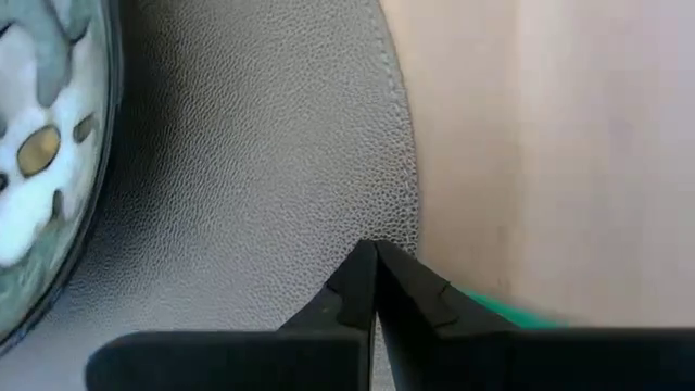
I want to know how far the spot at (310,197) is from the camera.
0.111 meters.
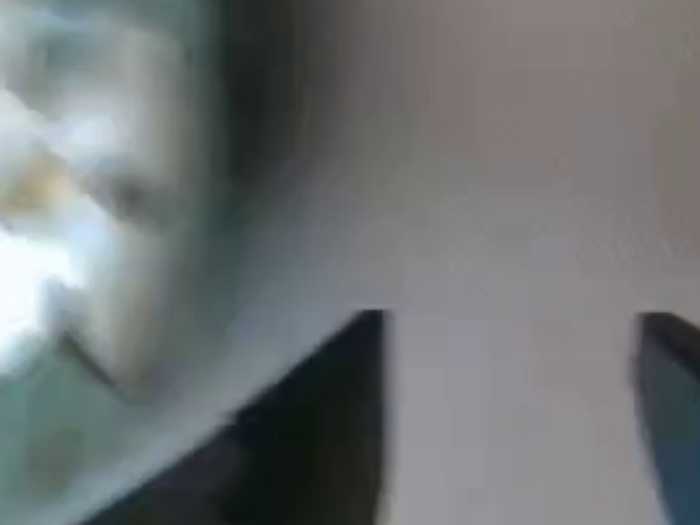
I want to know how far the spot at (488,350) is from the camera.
0.141 meters.
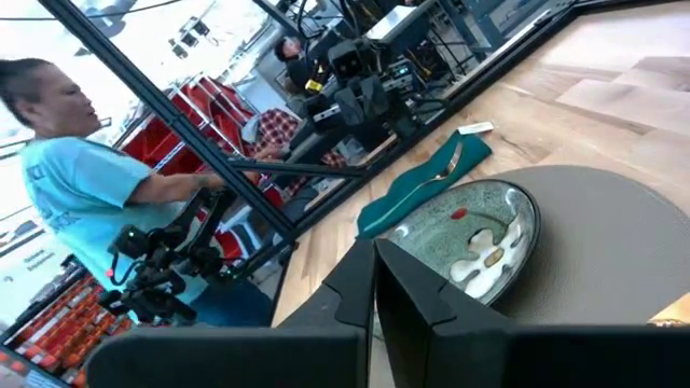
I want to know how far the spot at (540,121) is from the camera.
0.443 meters.
